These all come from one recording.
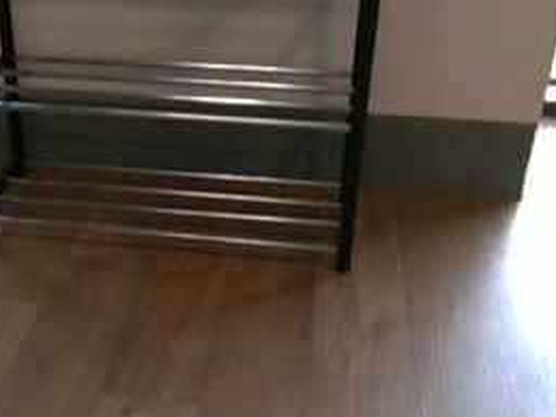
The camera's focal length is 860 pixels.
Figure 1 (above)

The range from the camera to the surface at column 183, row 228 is 121.1 centimeters.
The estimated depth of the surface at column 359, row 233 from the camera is 123.5 centimeters.
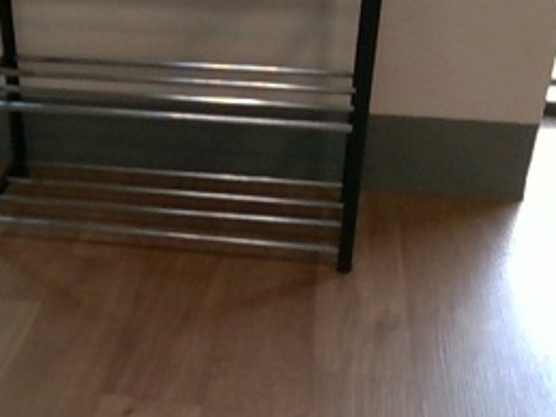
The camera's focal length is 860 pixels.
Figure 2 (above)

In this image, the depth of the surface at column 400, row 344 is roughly 99.7 centimeters.
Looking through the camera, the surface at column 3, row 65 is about 124.5 centimeters away.
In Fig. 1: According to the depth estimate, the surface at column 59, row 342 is 94.6 centimeters from the camera.
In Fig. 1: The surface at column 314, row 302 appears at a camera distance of 106.1 centimeters.
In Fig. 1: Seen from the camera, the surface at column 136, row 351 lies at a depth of 94.1 centimeters.
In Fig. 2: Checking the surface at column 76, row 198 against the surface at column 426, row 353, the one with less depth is the surface at column 426, row 353.
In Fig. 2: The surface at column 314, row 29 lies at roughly 122.1 centimeters from the camera.
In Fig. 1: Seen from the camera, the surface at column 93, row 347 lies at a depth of 94.3 centimeters.
